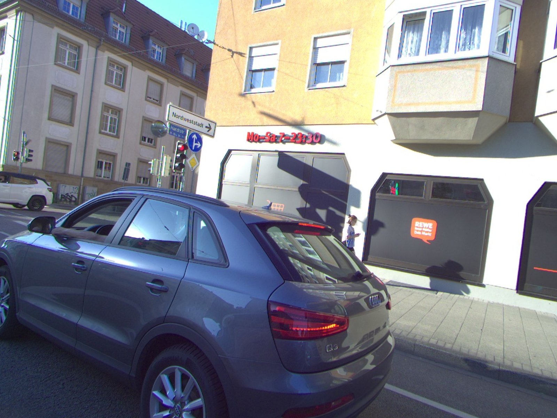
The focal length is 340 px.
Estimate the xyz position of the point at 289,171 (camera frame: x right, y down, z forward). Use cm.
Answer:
(37, -114, 1094)

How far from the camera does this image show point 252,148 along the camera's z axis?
11717 millimetres

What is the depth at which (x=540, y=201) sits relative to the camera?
7385 mm

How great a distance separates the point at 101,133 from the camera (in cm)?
2648

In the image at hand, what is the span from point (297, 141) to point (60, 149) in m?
21.0

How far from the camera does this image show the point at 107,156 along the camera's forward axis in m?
27.3

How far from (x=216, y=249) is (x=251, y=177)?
334 inches

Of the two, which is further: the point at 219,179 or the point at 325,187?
the point at 219,179

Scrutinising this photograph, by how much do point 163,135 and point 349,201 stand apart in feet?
18.2

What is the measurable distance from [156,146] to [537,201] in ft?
93.7

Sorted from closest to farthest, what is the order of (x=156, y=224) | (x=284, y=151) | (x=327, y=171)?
1. (x=156, y=224)
2. (x=327, y=171)
3. (x=284, y=151)

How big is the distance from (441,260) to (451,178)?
1.97 meters

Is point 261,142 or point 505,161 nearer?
point 505,161

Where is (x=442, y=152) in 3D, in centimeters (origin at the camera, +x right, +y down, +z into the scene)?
(414, -137, 849)

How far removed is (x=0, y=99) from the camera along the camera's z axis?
899 inches

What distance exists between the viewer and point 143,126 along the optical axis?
29398 mm

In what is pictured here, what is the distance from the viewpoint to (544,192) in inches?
289

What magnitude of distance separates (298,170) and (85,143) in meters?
20.9

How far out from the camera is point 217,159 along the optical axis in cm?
1255

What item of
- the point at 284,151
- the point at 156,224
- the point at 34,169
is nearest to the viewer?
the point at 156,224

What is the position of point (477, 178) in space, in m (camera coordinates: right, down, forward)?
(4.78, -0.71, 8.00)

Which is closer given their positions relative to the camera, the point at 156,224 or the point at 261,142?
the point at 156,224

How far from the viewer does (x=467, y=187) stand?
870cm
